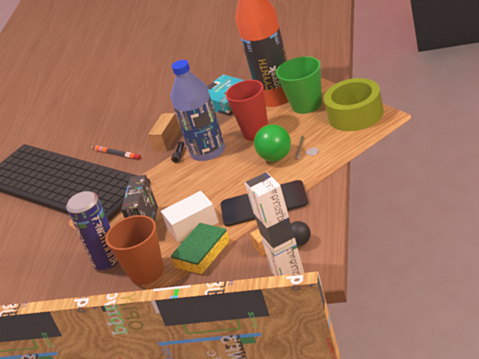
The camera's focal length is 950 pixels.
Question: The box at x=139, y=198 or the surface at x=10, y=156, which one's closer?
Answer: Of the surface at x=10, y=156 and the box at x=139, y=198, the lower depth value goes to the box at x=139, y=198.

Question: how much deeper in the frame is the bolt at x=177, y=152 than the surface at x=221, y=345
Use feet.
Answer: How much farther the bolt at x=177, y=152 is than the surface at x=221, y=345 from the camera: 1.9 feet.

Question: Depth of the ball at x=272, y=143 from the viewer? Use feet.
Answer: The ball at x=272, y=143 lies at roughly 5.5 feet from the camera.

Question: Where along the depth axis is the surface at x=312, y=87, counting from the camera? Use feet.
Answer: Seen from the camera, the surface at x=312, y=87 lies at a depth of 5.8 feet.

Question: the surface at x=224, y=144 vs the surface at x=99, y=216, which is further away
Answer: Given the surface at x=224, y=144 and the surface at x=99, y=216, the farther one from the lens is the surface at x=224, y=144.

